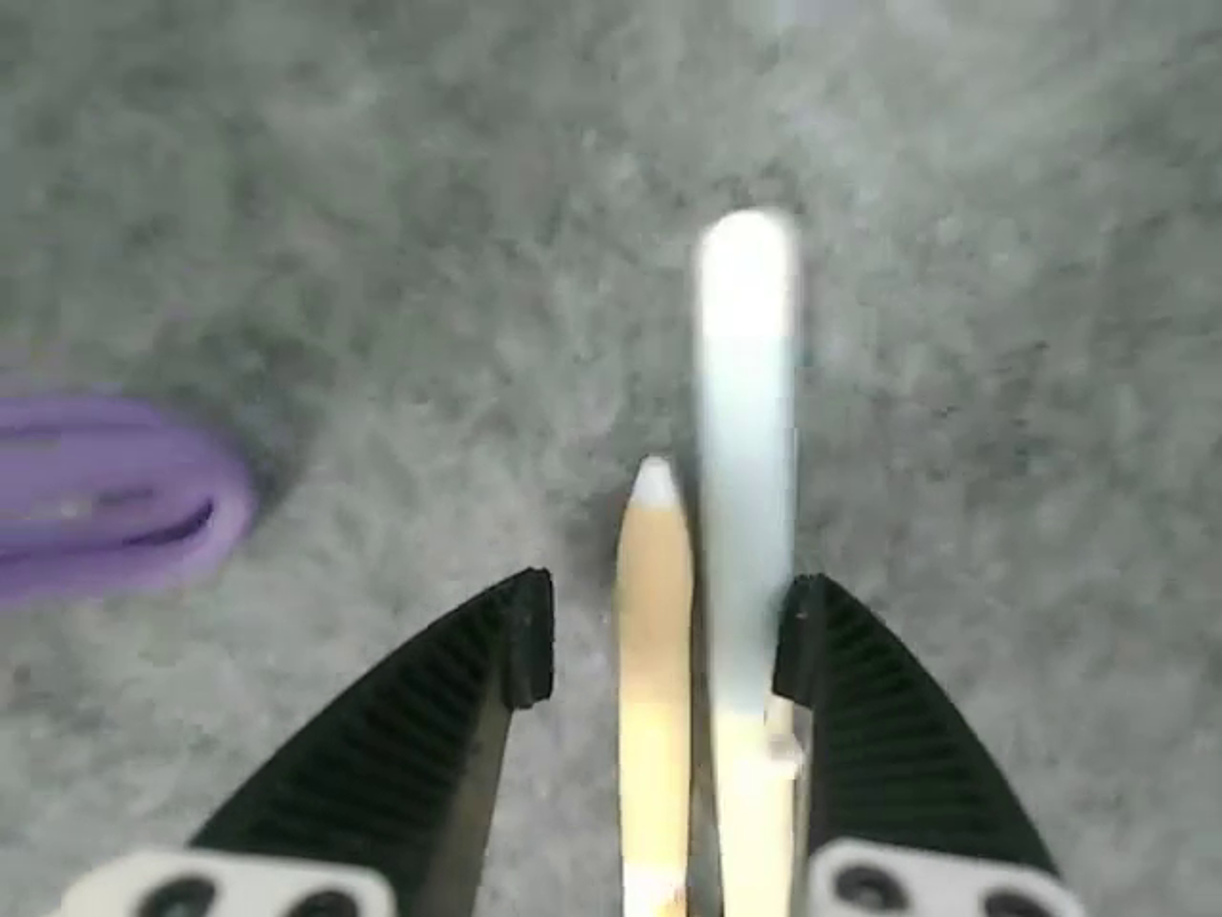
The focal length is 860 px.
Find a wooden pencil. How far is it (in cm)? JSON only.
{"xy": [653, 652], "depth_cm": 12.7}
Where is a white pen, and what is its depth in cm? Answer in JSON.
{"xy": [745, 480], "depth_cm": 12.3}
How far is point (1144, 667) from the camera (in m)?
0.142
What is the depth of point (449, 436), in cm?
12.2
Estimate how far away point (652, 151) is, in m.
0.112
